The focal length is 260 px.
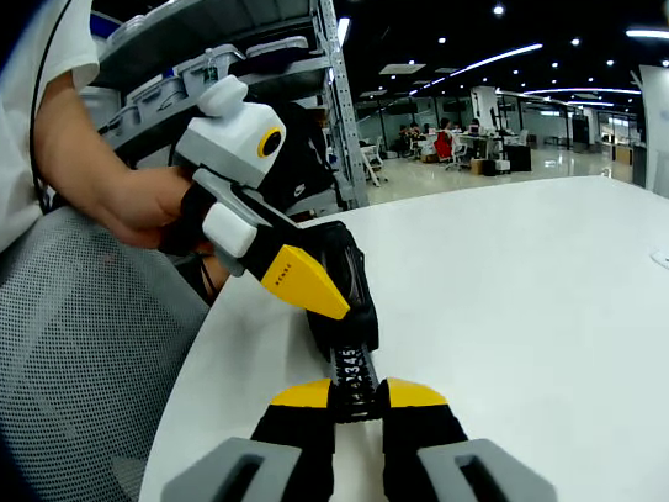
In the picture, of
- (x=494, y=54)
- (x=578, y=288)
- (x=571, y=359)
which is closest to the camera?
(x=571, y=359)

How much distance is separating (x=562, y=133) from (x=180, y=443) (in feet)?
23.840

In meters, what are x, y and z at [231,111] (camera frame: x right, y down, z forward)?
(-0.083, -0.108, 0.172)

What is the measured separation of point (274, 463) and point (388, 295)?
0.695ft

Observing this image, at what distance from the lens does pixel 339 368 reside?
127 millimetres

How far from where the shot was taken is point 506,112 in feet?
14.792

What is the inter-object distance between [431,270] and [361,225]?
0.676ft

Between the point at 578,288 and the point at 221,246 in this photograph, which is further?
the point at 578,288

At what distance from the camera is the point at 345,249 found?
0.172m

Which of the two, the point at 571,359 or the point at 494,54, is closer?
the point at 571,359

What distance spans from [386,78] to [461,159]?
9.474 feet

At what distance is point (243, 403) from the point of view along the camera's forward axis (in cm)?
16.0

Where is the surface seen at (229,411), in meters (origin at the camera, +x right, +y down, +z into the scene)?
(-0.080, 0.116, 0.155)

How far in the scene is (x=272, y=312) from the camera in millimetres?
265

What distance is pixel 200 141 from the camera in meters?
0.171

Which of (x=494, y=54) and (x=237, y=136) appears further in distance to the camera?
(x=494, y=54)

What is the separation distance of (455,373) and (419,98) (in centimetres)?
684.8

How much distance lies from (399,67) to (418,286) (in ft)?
19.197

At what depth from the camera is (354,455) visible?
0.112 m

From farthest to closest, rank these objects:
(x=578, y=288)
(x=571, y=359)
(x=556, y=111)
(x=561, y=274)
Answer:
(x=556, y=111), (x=561, y=274), (x=578, y=288), (x=571, y=359)

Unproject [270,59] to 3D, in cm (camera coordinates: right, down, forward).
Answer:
(-25.5, -70.0, 75.3)

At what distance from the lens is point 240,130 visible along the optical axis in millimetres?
173

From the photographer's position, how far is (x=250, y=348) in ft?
0.715
